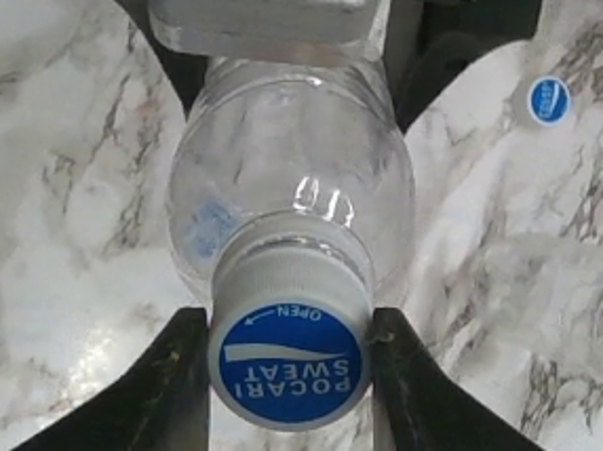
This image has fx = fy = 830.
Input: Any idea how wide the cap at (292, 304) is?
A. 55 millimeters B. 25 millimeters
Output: B.
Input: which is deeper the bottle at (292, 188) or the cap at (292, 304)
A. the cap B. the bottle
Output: B.
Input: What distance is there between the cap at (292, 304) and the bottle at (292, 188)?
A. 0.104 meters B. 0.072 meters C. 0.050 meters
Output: C.
